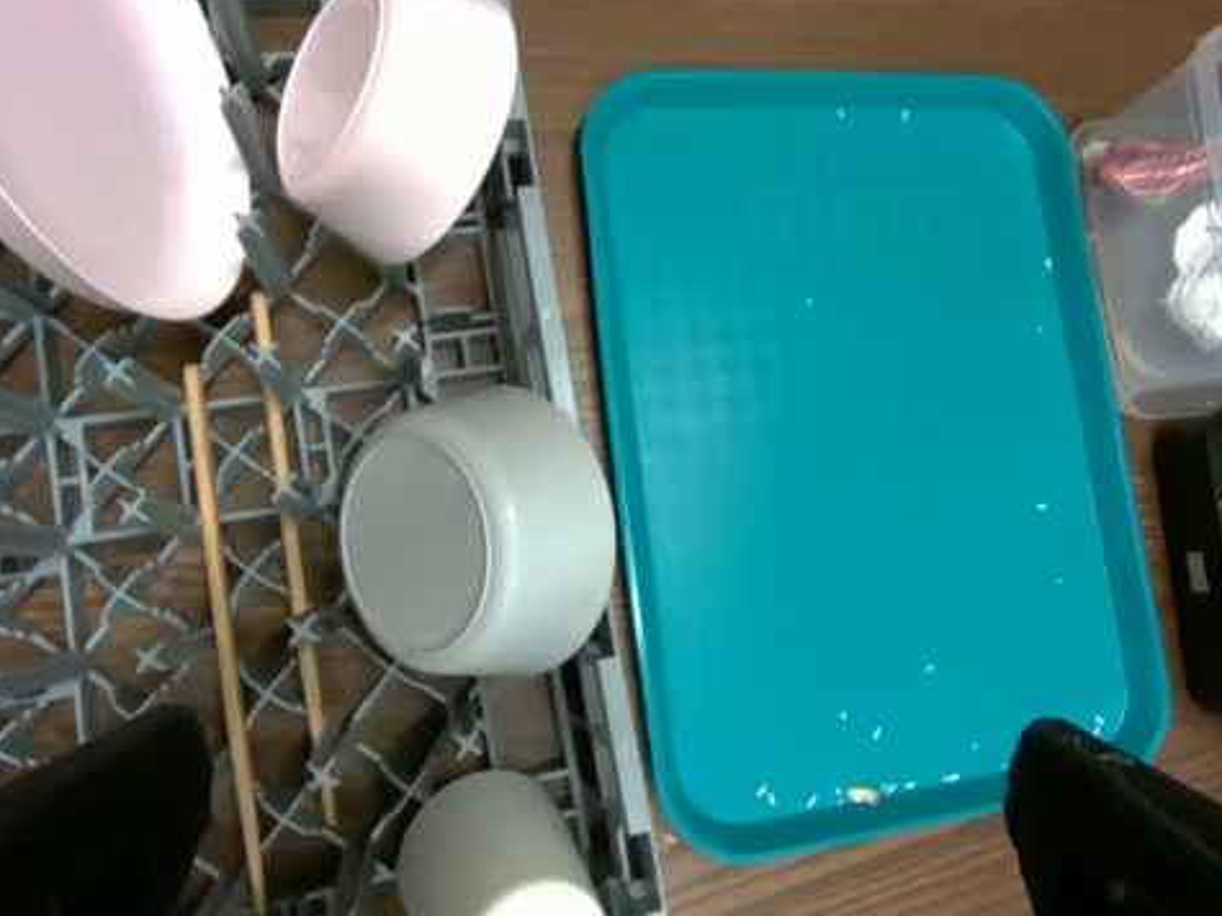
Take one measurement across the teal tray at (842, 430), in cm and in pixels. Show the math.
Real size ≈ 41.3 cm
Edges: (817, 74), (925, 828)
Size in the image = √((925 − 817)² + (828 − 74)²) = 762 px
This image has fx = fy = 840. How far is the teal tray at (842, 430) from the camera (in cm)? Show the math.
Depth = focal length × real size / size in the image = 840 × 41.3 / 762 = 45.5 cm
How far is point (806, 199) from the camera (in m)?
0.471
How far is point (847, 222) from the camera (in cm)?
47.5
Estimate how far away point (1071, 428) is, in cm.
49.0
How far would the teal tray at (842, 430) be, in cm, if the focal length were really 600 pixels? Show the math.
Depth = focal length × real size / size in the image = 600 × 41.3 / 762 = 32.5 cm
